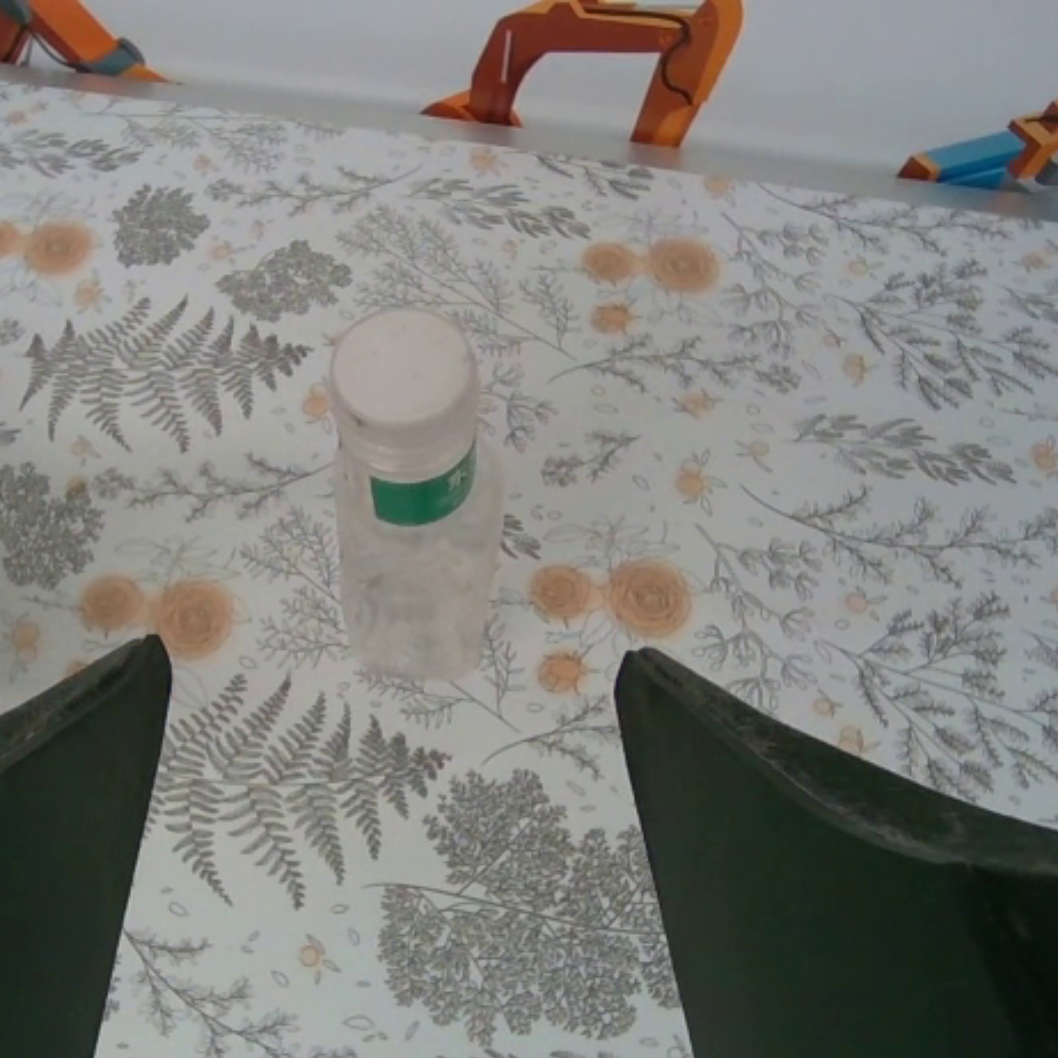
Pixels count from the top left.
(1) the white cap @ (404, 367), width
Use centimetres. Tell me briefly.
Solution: Width-wise, the white cap @ (404, 367) comes in at 4.0 centimetres.
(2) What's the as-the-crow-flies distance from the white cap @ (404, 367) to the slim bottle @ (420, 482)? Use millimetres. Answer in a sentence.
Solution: A straight line from the white cap @ (404, 367) to the slim bottle @ (420, 482) would be 34 millimetres long.
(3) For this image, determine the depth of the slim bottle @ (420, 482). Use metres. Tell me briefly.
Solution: The slim bottle @ (420, 482) is at a depth of 0.257 metres.
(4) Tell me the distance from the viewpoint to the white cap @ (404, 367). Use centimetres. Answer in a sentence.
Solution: In this image, the depth of the white cap @ (404, 367) is roughly 24.0 centimetres.
